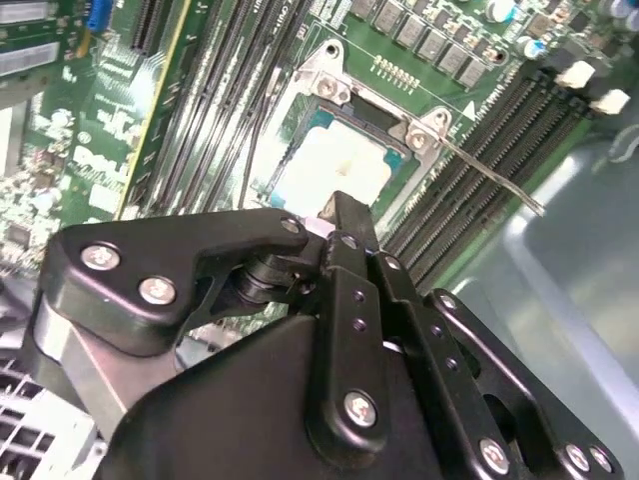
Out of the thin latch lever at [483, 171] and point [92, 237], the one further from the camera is the thin latch lever at [483, 171].
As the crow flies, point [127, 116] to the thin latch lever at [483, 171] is 16.8 cm.
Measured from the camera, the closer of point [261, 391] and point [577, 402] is point [261, 391].
